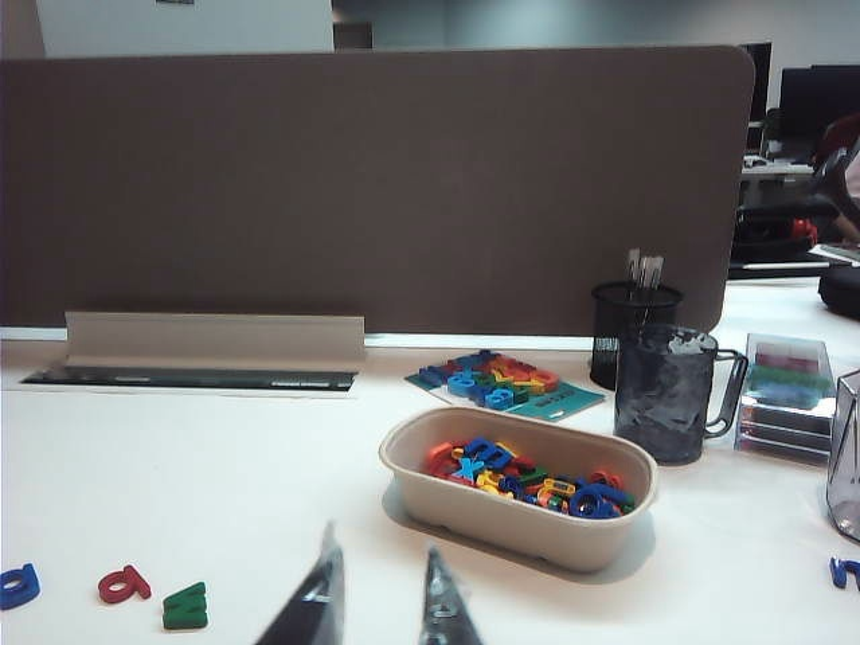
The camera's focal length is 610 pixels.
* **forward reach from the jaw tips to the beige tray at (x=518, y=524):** 196 millimeters
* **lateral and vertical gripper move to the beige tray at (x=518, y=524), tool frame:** right: 54 millimeters / down: 224 millimeters
